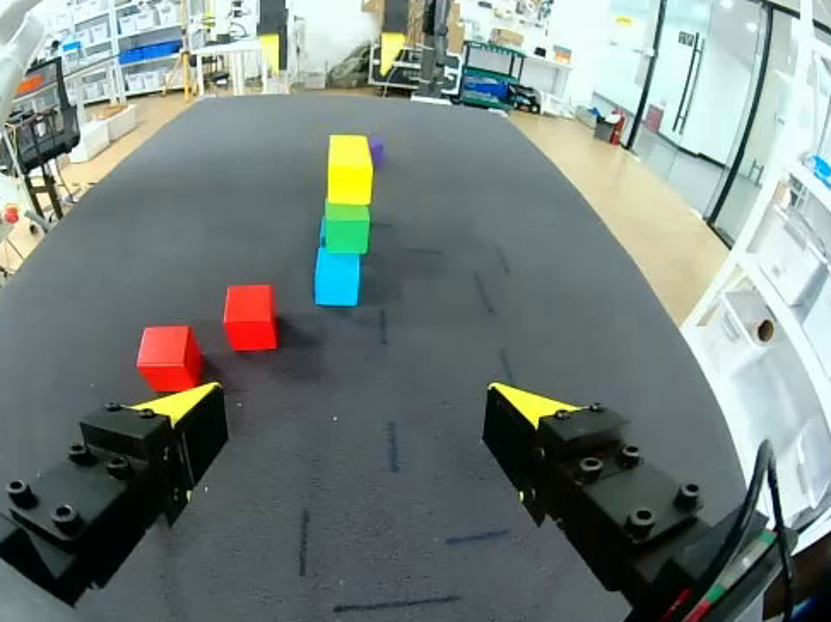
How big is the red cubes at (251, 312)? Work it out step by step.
Real size ≈ 4.2 cm
Edge pixels: (251, 286), (251, 351)
Size in pixels = 351 - 286 = 65 px
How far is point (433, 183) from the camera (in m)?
0.421
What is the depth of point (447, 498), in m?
0.157
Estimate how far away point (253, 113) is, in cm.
59.5
